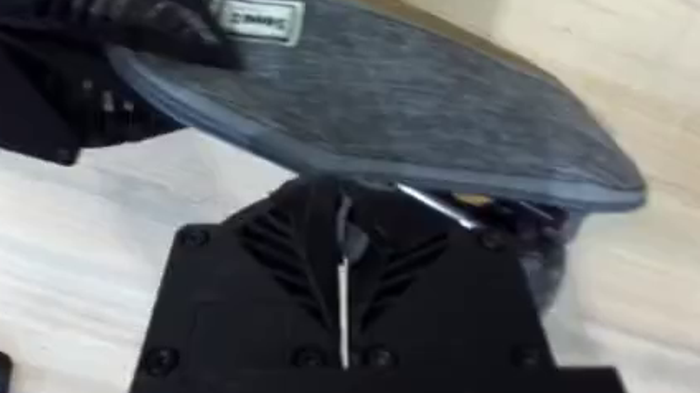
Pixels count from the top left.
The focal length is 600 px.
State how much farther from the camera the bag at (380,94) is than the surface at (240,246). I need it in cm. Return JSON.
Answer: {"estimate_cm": 9.2}
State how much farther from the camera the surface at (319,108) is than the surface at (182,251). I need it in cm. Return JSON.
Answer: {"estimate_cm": 8.6}
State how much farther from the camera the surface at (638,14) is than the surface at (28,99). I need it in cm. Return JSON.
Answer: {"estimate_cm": 7.5}
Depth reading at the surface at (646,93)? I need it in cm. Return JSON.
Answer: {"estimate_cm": 30.2}
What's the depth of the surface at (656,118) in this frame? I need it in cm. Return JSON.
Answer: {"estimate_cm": 30.8}
